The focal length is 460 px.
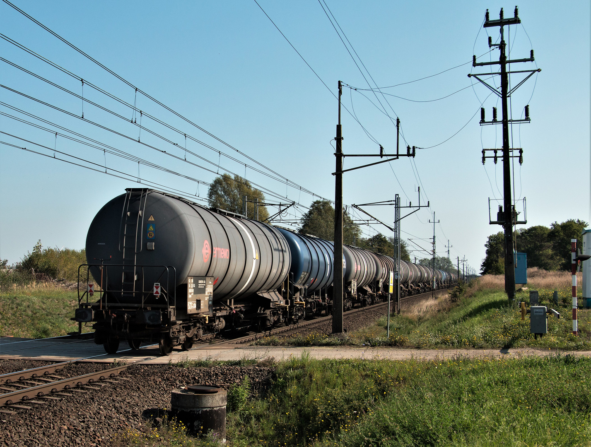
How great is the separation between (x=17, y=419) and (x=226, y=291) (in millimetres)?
7125

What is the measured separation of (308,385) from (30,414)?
14.9 ft

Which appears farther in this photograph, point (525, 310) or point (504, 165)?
point (504, 165)

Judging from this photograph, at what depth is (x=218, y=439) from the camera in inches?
260

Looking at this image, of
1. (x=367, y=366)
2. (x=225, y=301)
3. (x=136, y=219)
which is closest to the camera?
(x=367, y=366)

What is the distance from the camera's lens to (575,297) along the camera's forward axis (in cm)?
1148

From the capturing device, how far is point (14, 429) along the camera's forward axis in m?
5.70

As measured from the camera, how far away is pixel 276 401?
8203mm

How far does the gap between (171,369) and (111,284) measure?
3.09 meters

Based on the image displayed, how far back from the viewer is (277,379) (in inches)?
352

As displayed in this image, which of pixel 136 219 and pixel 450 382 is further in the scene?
pixel 136 219

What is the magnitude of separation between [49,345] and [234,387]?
24.6 ft

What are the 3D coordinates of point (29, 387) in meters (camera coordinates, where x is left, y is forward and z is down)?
(4.46, 7.71, 2.75)

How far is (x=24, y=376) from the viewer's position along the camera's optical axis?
331 inches

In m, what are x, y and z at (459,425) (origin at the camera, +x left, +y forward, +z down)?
(-1.85, 5.20, 2.28)

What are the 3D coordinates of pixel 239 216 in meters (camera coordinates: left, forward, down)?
(1.84, 15.16, -0.24)

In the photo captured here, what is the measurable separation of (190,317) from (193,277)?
1118 mm

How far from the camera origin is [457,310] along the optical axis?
24.5 meters

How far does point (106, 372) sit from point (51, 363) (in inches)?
83.7

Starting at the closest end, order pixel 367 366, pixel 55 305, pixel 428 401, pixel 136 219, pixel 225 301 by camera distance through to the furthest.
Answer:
1. pixel 428 401
2. pixel 367 366
3. pixel 136 219
4. pixel 225 301
5. pixel 55 305

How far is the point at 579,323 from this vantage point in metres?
13.9

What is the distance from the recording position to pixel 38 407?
662cm

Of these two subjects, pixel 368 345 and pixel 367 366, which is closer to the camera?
pixel 367 366
